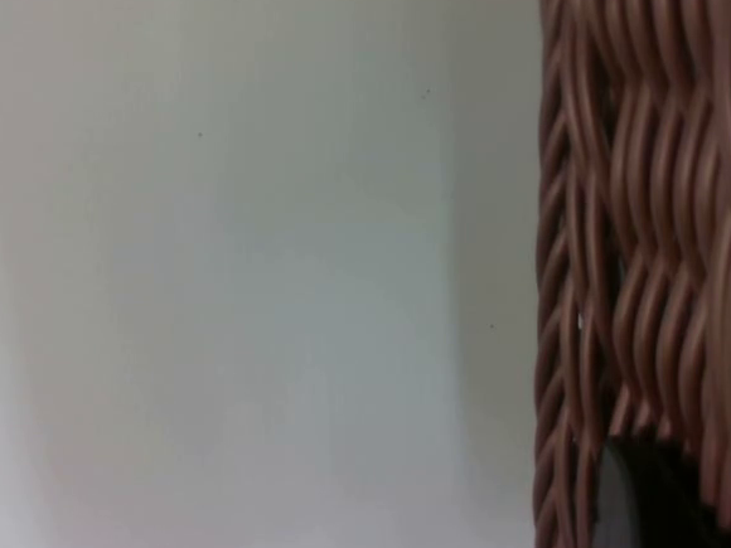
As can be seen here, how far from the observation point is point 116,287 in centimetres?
22.9

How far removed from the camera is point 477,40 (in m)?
0.272

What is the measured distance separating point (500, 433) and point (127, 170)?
173mm

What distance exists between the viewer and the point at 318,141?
0.250m

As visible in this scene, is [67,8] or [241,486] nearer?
[67,8]

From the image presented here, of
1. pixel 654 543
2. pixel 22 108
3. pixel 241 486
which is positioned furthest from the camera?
pixel 241 486

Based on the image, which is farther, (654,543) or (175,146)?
(175,146)

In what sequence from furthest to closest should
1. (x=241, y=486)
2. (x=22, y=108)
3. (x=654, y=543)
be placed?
1. (x=241, y=486)
2. (x=22, y=108)
3. (x=654, y=543)

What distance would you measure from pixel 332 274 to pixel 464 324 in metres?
0.059

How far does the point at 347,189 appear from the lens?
0.844ft

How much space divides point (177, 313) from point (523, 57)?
15.2 cm

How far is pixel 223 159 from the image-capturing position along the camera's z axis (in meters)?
0.237

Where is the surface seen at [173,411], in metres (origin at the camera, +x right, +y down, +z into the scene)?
(-0.060, 0.043, 0.243)

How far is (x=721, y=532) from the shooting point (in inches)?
4.31

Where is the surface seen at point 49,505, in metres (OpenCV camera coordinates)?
(-0.093, 0.068, 0.231)

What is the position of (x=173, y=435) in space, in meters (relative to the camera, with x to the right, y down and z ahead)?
(-0.060, 0.051, 0.244)

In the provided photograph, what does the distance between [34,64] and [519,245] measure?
0.175 metres

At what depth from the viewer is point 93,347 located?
9.03 inches

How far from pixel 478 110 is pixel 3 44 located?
15.2 cm

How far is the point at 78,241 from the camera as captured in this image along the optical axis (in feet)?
0.731

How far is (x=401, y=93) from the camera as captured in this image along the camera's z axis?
261 millimetres

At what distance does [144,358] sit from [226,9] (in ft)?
0.351
